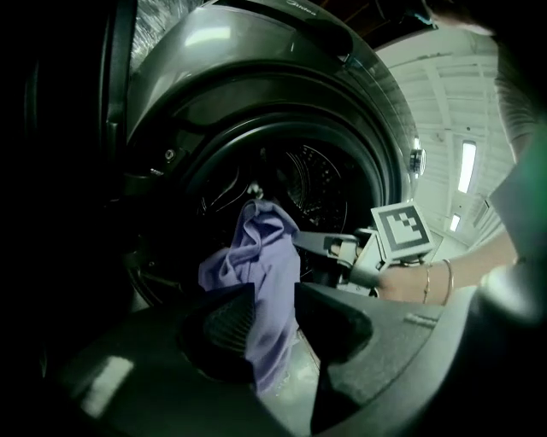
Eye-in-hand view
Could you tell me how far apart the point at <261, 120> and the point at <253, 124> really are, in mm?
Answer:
8 mm
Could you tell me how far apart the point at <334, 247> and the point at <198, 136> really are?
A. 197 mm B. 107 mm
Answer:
A.
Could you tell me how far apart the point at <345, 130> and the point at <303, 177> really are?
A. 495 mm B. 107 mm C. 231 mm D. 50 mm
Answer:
A.
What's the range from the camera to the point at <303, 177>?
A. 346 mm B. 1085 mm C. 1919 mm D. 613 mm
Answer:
D.
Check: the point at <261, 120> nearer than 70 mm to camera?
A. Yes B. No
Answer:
B.
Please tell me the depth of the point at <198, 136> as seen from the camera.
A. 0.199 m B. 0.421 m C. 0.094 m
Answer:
C.
